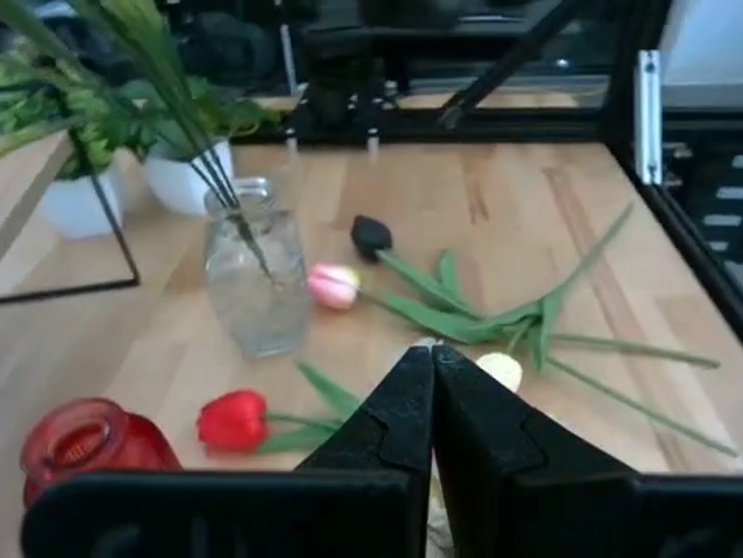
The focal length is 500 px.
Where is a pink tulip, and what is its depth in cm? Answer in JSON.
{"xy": [333, 285], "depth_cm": 40.5}
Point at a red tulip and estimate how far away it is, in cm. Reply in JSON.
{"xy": [232, 419], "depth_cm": 31.2}
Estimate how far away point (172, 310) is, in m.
0.429
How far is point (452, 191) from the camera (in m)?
0.567
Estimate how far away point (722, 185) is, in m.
0.657
